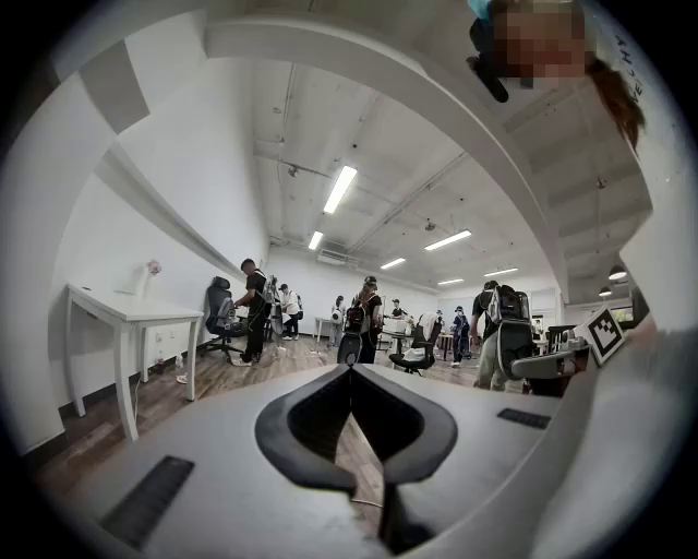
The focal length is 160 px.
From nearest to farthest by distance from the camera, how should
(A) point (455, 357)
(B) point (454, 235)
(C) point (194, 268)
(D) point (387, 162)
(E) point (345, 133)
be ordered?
(C) point (194, 268) < (E) point (345, 133) < (D) point (387, 162) < (B) point (454, 235) < (A) point (455, 357)

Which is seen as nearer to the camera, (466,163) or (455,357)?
(466,163)

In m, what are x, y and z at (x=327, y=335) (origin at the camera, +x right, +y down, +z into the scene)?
(-0.741, 2.039, 5.860)

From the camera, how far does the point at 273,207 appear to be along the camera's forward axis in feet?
12.10

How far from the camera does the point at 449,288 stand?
6.12 m

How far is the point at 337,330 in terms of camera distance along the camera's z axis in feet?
15.72

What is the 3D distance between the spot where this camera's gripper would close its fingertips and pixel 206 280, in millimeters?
2788

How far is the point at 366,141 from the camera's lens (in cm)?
206.2

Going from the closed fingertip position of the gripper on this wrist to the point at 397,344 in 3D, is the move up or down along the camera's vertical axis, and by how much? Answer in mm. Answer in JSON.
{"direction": "down", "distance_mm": 978}

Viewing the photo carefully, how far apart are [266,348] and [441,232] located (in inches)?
211.42

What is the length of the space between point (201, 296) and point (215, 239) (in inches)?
32.81

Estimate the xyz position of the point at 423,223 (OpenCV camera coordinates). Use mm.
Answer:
(2039, -1544, 4046)

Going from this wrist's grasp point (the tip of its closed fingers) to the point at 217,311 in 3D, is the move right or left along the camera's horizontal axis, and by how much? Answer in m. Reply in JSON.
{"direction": "left", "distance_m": 1.970}

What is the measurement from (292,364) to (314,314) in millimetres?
3304

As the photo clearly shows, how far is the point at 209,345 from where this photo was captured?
2.07 meters

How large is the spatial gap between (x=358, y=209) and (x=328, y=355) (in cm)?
351.6

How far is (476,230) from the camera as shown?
383.6 centimetres

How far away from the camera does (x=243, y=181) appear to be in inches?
84.45

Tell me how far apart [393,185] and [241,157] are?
2662mm

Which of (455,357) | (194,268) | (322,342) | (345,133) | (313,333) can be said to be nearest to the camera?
(194,268)

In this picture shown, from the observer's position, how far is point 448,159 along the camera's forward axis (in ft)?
6.84

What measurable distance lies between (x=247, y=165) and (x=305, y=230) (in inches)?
117.04

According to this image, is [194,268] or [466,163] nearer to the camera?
[194,268]

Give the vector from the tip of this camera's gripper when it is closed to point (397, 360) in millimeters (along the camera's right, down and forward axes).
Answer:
(689, 1072, 2004)

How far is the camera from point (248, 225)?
3.00m

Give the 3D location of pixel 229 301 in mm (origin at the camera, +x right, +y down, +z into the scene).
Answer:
(-1804, 325, 2182)
